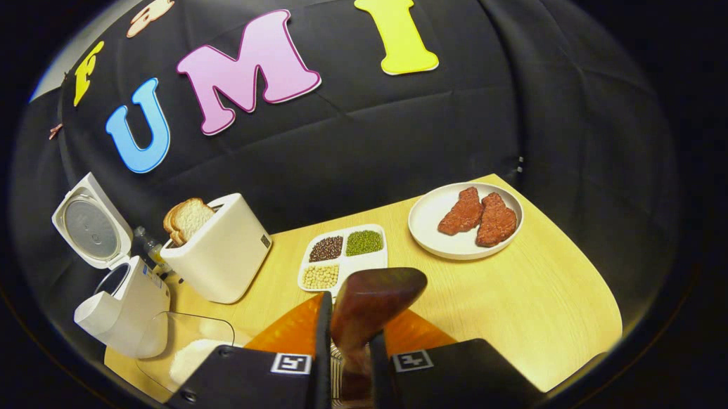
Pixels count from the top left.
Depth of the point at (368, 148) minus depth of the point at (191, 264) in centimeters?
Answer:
Around 27.1 cm deeper.
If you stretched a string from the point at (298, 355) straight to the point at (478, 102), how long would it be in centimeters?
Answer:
About 69.2 cm.
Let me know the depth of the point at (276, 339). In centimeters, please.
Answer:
Maybe 8.0 cm.
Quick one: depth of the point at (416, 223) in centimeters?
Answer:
About 39.9 cm from the camera.
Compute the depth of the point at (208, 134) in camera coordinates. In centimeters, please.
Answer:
48.1 cm from the camera.
